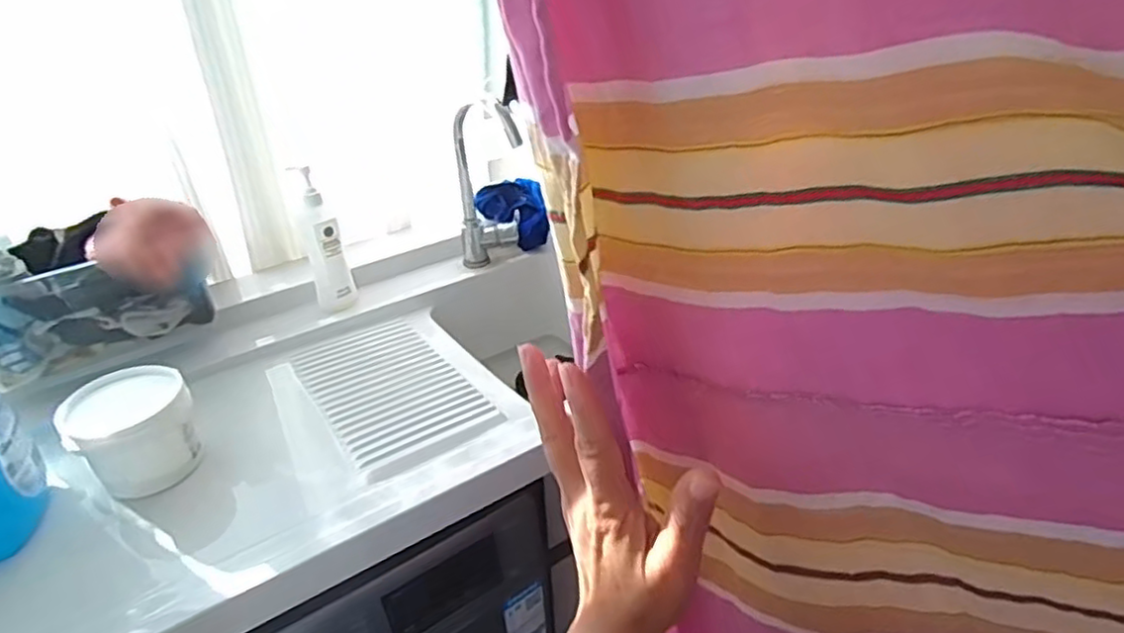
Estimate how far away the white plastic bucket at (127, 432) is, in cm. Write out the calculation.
Endpoints: (62, 445), (190, 391)
Actual span ~ 15.4 cm
Span in the image = sqrt((190 - 62)**2 + (445 - 391)**2) = 139 px
Focal length ~ 680 px
Distance from the camera = focal length * actual span / span in the image = 680 * 15.4 / 139 = 75.3 cm
